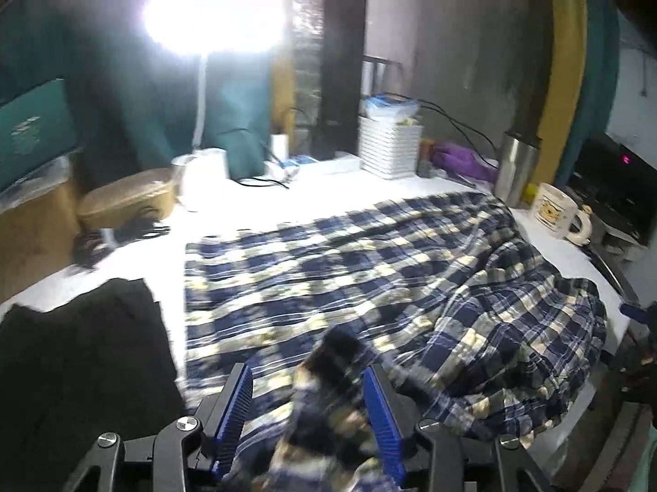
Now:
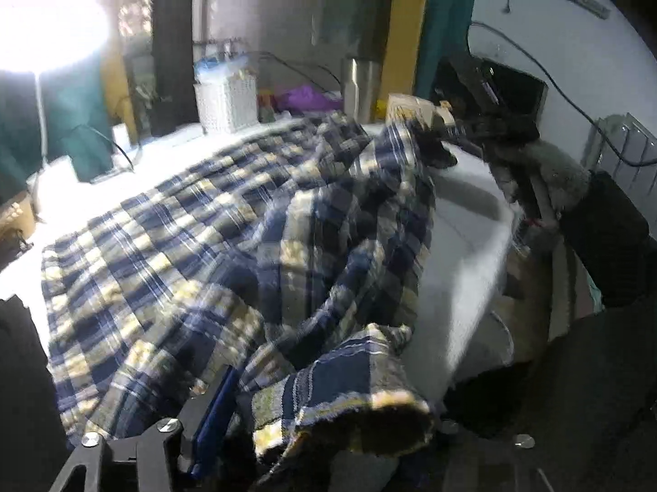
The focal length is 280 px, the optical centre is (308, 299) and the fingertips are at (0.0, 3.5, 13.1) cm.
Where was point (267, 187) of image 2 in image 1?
[424, 270]
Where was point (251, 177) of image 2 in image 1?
[410, 252]
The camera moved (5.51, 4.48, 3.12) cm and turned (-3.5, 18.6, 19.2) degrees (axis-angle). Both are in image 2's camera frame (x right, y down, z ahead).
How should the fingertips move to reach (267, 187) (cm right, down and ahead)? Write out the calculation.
In image 1: (424, 270)
Lens distortion: too large to triangulate
Estimated depth ≈ 27.4 cm
Right of the camera ≈ -4.3 cm
Down from the camera ≈ -11.8 cm
Offset = (right, down, depth) - fingertips = (-4.3, -11.8, 27.4) - (0.0, 3.5, 13.1) = (-4.3, -15.3, 14.3) cm
Between the fingers? no
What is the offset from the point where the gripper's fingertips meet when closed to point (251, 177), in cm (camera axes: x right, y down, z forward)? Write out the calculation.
In image 1: (410, 252)
Lens distortion: too large to triangulate
Estimated depth ≈ 28.9 cm
Right of the camera ≈ -6.4 cm
Down from the camera ≈ -13.7 cm
Offset = (right, down, depth) - fingertips = (-6.4, -13.7, 28.9) - (0.0, 3.5, 13.1) = (-6.4, -17.2, 15.8) cm
Between the fingers? no
